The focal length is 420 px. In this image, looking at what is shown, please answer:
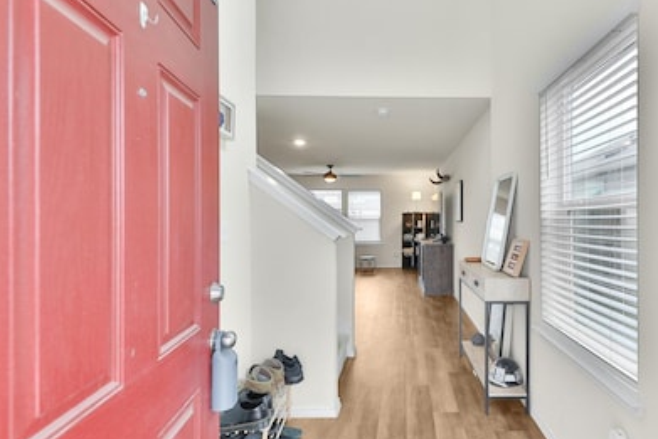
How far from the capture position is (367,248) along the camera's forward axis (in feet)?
33.8

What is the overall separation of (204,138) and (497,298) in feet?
6.74

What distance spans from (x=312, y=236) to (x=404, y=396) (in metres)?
1.30

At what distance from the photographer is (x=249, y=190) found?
281 cm

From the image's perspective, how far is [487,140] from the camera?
3742mm

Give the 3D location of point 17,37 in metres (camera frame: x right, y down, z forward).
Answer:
(-0.34, -0.21, 0.55)

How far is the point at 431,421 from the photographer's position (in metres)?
2.53

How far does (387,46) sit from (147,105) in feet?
9.70

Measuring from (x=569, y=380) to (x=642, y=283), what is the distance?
84 cm

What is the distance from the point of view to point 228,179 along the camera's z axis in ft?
8.11

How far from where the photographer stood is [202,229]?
45.6 inches

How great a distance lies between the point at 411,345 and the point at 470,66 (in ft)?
8.55

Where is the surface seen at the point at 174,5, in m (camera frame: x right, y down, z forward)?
(-0.32, -0.46, 0.99)

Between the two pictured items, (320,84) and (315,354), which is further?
(320,84)

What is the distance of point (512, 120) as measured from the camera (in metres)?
2.82

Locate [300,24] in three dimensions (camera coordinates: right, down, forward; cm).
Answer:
(-19, -157, 350)

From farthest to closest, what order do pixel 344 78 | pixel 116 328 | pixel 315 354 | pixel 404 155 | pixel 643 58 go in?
pixel 404 155 > pixel 344 78 > pixel 315 354 > pixel 643 58 > pixel 116 328

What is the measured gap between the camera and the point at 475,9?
3.30 meters

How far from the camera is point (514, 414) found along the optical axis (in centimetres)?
252

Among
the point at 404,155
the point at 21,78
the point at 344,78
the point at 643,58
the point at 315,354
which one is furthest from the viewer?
the point at 404,155

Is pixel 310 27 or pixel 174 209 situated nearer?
pixel 174 209

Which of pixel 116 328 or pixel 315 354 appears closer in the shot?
pixel 116 328

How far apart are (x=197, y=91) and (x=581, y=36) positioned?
167 centimetres
